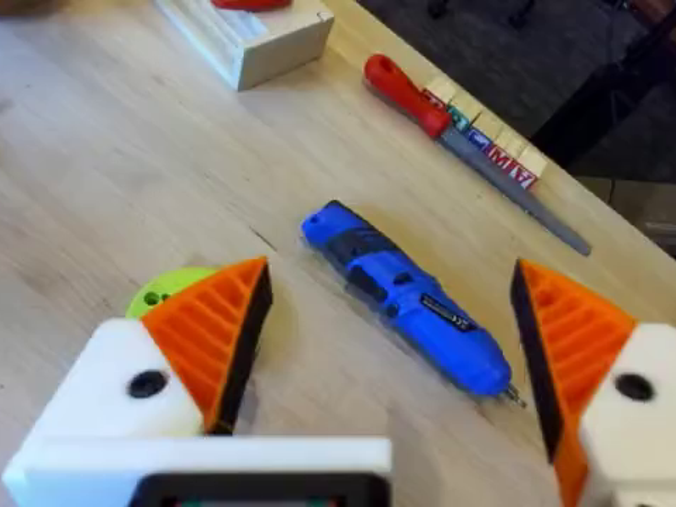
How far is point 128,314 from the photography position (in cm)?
34.4

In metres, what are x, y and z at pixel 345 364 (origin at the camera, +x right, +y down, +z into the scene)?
(0.006, 0.085, 0.399)

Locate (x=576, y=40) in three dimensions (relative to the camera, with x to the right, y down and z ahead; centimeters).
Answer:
(119.7, -107.3, 248.5)

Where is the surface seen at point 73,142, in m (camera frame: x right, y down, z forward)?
(-0.204, -0.086, 0.417)

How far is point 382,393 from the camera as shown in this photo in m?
0.40

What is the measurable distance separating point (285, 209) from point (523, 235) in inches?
9.64

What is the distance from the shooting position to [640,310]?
1.697 ft

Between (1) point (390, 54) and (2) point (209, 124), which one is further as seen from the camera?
(1) point (390, 54)

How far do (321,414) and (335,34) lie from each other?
15.99 inches

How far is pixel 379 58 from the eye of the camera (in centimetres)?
52.1

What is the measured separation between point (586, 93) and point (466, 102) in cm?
103.6

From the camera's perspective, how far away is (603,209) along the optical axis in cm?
57.0

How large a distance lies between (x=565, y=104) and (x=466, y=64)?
0.78m

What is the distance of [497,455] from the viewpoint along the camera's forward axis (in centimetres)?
40.1

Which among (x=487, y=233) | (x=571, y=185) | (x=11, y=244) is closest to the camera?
(x=11, y=244)

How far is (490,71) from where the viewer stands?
2.16 m

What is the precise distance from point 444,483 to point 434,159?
1.004 feet

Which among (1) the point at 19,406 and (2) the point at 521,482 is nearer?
(1) the point at 19,406

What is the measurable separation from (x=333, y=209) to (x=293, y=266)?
57 millimetres

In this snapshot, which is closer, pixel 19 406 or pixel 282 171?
pixel 19 406

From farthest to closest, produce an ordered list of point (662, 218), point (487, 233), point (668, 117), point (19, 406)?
point (668, 117) > point (662, 218) > point (487, 233) > point (19, 406)

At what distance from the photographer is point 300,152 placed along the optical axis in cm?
47.8

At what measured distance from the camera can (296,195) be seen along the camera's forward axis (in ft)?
1.49
